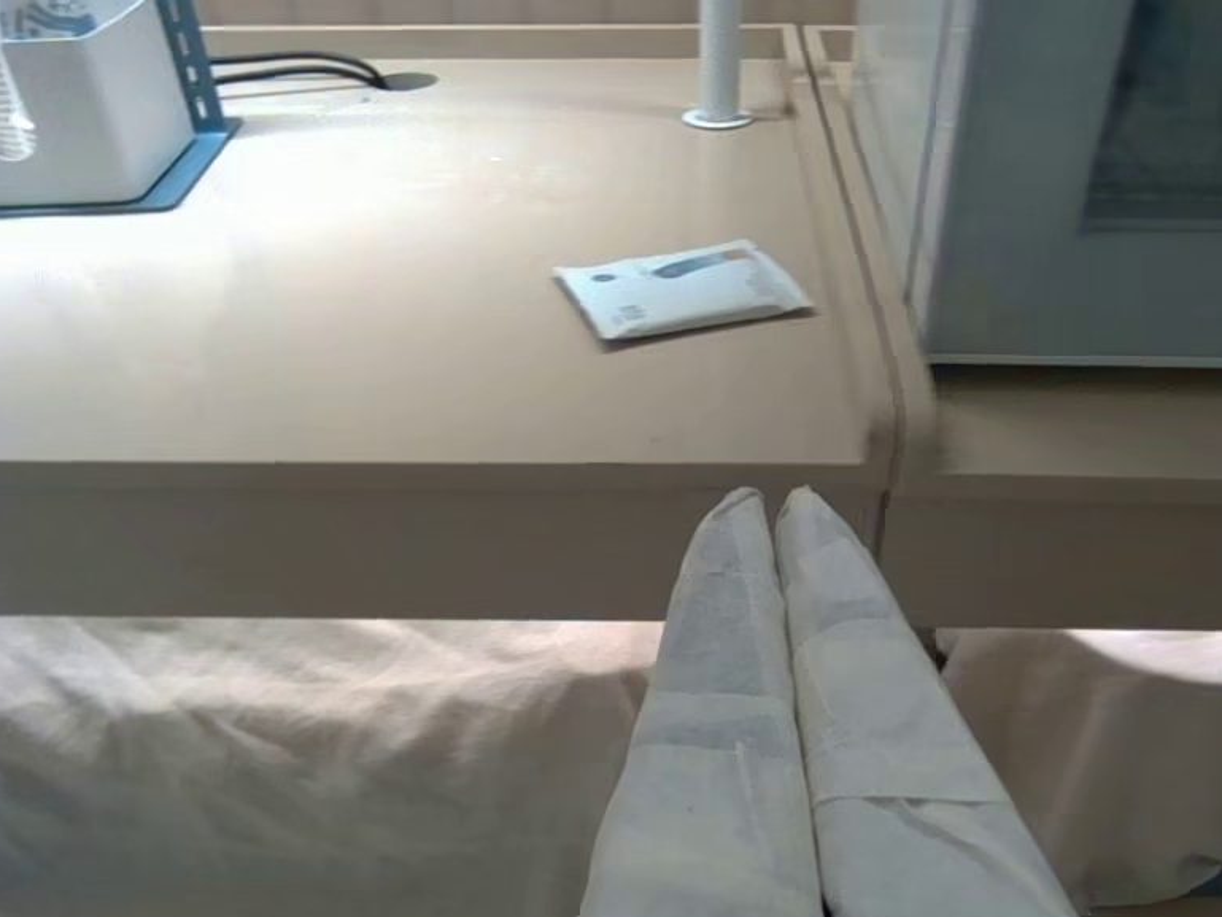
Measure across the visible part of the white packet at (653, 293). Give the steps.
Physical size ≈ 12.1 cm
Edge pixels: (579, 305), (788, 274)
Size in the image = √((788 - 579)² + (305 - 274)²) = 211 px
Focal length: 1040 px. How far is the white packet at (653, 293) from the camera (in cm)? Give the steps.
Distance = focal length × physical size / size in the image = 1040 × 12.1 / 211 = 59.6 cm
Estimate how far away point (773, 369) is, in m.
0.52
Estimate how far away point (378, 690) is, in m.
0.77
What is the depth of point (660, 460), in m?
0.46
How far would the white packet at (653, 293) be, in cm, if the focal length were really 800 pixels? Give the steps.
Distance = focal length × physical size / size in the image = 800 × 12.1 / 211 = 45.9 cm
